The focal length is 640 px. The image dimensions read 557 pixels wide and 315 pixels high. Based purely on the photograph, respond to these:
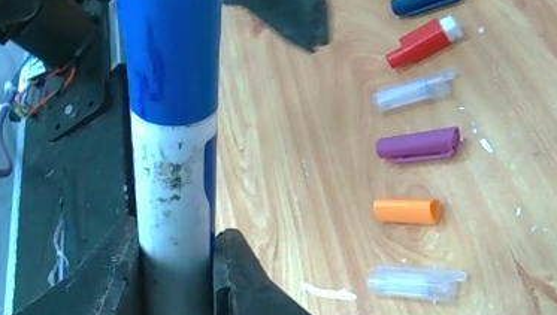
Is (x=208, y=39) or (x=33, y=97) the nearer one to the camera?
(x=208, y=39)

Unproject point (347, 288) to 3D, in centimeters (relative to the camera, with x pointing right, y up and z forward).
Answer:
(3.4, -6.6, 32.8)

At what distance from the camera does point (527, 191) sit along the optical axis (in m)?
0.302

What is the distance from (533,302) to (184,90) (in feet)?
0.748

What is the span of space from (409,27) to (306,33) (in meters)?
0.234

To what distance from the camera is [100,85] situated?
0.527 meters

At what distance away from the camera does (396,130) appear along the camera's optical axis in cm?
35.5

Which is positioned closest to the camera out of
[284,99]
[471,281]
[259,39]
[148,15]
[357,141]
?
[148,15]

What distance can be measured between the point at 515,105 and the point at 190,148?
25.5cm

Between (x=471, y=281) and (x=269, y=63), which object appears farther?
(x=269, y=63)

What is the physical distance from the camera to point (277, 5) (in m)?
0.172

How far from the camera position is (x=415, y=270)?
1.004 feet

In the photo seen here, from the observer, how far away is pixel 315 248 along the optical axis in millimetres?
349

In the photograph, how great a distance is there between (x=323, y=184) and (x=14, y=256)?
0.276 meters

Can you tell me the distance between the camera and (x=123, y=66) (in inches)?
20.84

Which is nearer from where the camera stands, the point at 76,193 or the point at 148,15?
the point at 148,15

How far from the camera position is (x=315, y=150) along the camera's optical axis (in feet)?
1.243

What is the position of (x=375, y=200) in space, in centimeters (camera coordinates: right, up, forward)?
(4.8, -2.2, 33.0)

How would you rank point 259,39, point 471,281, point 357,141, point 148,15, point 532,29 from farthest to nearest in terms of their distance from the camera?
point 259,39, point 357,141, point 532,29, point 471,281, point 148,15

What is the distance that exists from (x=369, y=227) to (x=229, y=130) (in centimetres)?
13.2

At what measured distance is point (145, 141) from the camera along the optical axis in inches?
4.14

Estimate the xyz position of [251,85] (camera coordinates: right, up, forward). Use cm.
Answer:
(-1.9, 4.8, 43.5)

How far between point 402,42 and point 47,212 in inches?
11.96
